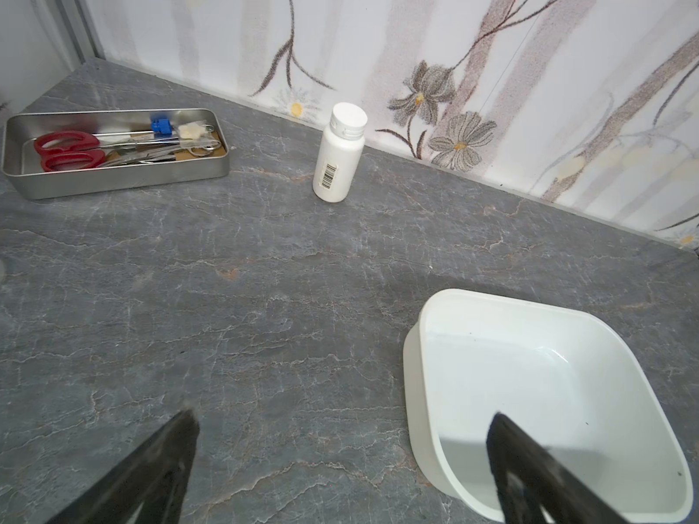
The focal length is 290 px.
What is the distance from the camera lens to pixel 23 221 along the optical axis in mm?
261

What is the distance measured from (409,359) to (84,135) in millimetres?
419

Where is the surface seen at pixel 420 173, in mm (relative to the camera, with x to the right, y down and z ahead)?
(114, -133, 476)

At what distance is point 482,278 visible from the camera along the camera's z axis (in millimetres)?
398

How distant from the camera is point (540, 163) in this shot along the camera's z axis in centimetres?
52.7

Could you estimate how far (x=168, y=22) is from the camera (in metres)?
0.393

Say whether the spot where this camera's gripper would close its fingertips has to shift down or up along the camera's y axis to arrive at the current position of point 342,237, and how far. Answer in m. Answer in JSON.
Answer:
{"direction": "up", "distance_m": 0.078}

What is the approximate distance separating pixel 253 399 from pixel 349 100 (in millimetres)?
415

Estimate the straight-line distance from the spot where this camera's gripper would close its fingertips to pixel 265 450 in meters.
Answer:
0.176

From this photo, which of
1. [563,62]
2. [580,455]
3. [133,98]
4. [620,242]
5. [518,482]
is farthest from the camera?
[620,242]

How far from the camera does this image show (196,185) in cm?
33.8

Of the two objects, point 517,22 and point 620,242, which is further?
point 620,242

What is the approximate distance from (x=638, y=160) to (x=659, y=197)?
0.111 metres

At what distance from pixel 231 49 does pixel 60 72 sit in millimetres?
241

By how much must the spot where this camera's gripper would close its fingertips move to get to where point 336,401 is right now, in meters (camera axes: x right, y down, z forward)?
(-0.008, 0.069, 0.170)

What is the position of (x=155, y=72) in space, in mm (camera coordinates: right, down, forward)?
(-300, -274, 436)

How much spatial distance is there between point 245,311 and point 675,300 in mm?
674

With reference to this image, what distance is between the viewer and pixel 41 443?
0.195m

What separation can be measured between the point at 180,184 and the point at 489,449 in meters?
0.367

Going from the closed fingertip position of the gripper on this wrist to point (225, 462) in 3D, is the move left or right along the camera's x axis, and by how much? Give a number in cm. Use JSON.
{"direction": "left", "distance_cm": 9.1}

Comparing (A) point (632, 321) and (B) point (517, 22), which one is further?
(A) point (632, 321)

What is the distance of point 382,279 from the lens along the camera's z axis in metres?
0.350

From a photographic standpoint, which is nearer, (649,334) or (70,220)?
(70,220)

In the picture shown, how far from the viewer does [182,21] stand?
0.392 metres

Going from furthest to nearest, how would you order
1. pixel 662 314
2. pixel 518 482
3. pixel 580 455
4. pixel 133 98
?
pixel 662 314
pixel 133 98
pixel 580 455
pixel 518 482

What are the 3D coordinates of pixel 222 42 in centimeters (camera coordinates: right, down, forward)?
(-18.2, -29.3, 40.6)

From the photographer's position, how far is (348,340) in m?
0.298
